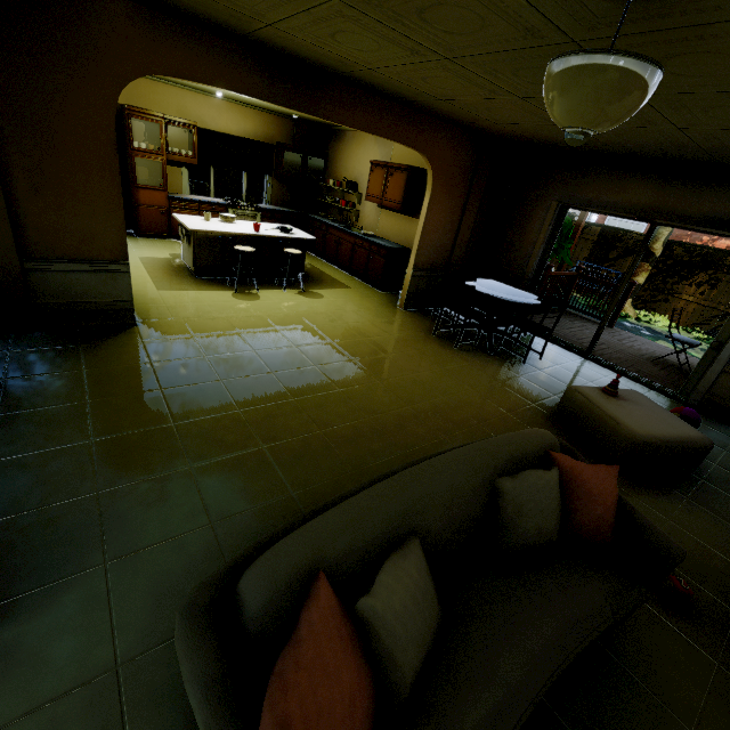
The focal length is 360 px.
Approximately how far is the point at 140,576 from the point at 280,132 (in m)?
9.37

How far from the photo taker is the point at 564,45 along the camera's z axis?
2.16 meters

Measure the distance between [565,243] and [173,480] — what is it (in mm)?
8753

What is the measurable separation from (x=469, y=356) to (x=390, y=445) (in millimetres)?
2502

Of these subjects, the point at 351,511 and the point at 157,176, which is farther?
the point at 157,176

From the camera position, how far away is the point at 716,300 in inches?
427

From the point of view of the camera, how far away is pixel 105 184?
132 inches

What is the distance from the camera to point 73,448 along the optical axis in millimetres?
2385

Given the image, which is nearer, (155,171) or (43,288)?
(43,288)

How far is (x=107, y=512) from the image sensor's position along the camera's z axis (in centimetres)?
204

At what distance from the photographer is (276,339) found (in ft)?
14.4

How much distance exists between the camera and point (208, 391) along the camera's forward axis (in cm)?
321

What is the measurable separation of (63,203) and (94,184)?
1.02ft

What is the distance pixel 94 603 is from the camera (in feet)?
5.39

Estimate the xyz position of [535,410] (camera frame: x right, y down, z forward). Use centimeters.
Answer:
(189, 50, 404)

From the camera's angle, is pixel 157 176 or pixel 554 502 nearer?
pixel 554 502

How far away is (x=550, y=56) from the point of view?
235 centimetres

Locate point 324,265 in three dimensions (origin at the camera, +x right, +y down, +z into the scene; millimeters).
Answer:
(-913, -2249, 8227)

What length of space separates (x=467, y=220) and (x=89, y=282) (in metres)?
5.45

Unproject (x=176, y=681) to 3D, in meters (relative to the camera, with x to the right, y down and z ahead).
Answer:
(-0.76, 1.27, 1.46)

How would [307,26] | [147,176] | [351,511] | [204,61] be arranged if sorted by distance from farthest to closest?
1. [147,176]
2. [204,61]
3. [307,26]
4. [351,511]

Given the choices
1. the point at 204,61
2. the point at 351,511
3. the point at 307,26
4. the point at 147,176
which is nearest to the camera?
the point at 351,511

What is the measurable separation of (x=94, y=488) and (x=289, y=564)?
5.78 feet
